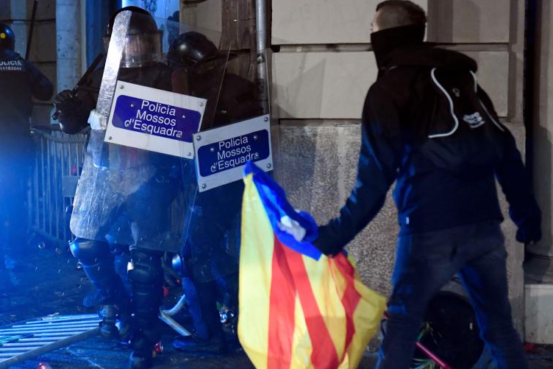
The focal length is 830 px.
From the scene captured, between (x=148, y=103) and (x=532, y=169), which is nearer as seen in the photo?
(x=148, y=103)

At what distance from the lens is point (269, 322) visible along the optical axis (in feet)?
11.6

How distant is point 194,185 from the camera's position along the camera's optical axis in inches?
187

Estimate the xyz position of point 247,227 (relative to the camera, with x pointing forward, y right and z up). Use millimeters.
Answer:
(3702, -130, -195)

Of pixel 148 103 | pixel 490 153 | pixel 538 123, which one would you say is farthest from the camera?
pixel 538 123

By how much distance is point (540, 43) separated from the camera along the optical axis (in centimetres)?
539

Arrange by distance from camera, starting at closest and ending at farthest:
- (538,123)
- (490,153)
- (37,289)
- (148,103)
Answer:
1. (490,153)
2. (148,103)
3. (538,123)
4. (37,289)

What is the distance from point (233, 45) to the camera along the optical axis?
5.15 m

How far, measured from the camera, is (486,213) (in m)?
3.37

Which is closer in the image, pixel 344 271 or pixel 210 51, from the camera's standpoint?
pixel 344 271

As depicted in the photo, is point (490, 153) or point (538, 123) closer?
point (490, 153)

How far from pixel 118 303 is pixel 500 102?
2.77 metres

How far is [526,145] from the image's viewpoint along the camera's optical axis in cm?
572

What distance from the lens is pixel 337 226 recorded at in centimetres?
333

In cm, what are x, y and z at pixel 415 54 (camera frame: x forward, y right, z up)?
(335, 57, 53)

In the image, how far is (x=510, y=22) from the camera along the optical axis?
5192 mm

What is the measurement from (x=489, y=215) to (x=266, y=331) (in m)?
1.06

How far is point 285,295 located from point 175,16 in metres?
4.07

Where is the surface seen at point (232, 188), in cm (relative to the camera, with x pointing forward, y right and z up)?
(496, -27, -2)

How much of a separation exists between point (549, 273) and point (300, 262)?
252 centimetres

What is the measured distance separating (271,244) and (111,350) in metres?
2.06

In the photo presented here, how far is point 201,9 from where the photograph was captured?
6.28 m

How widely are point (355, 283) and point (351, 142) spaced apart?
5.49 ft
